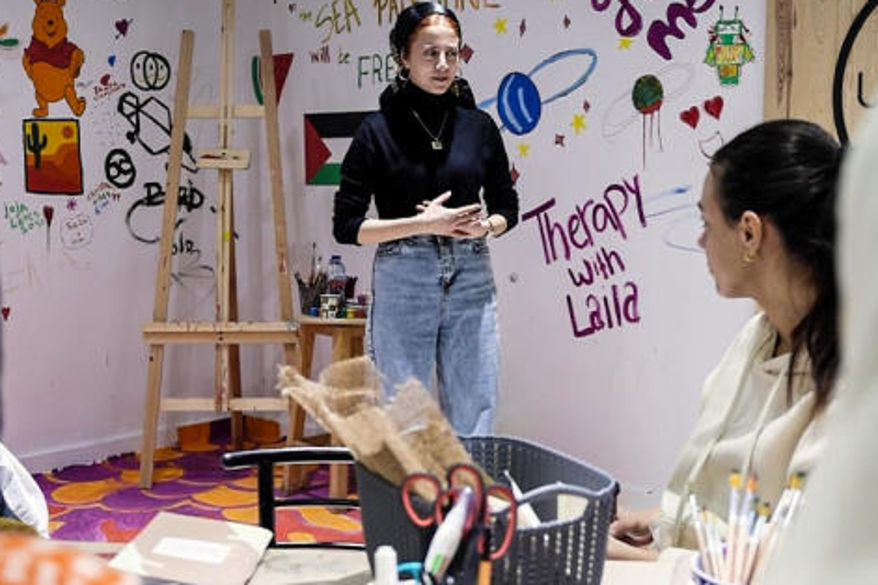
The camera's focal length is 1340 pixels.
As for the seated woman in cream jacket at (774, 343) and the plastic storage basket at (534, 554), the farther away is the seated woman in cream jacket.
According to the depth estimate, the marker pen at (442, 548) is 1.31 metres from the camera.
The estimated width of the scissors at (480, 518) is 0.08 metres.
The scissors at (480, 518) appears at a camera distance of 1.33 metres.
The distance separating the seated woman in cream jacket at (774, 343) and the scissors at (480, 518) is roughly 0.85 metres.
